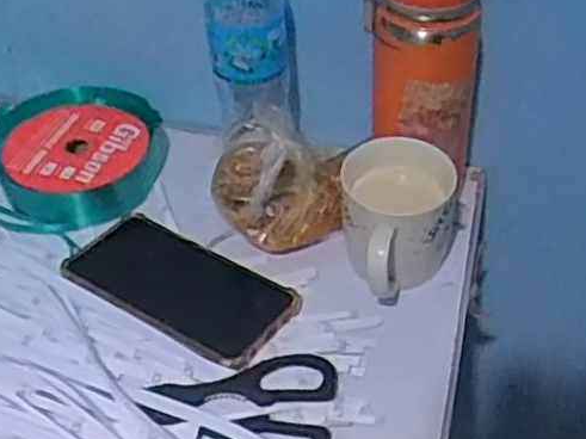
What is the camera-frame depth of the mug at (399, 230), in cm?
58.9
